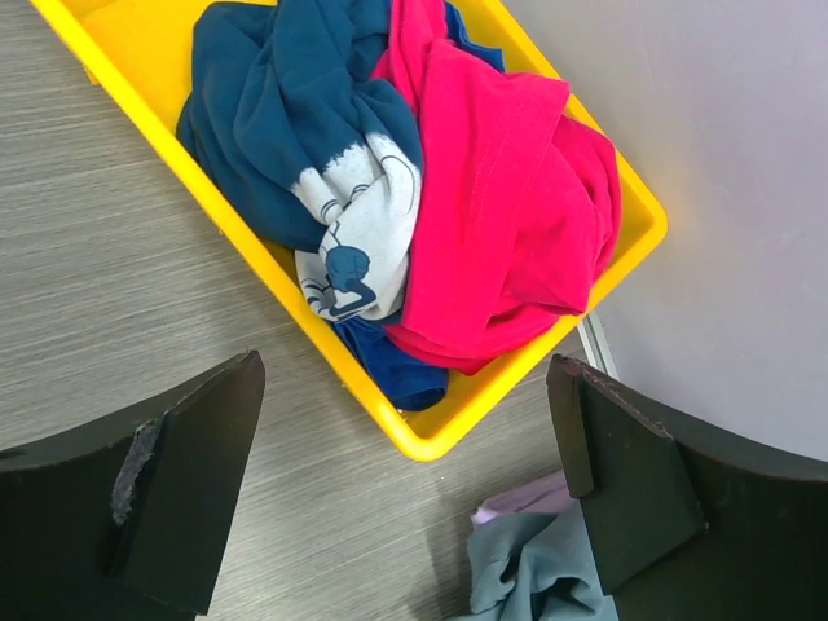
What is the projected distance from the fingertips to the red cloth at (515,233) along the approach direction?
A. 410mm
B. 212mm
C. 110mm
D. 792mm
C
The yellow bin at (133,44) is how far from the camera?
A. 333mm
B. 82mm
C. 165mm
A
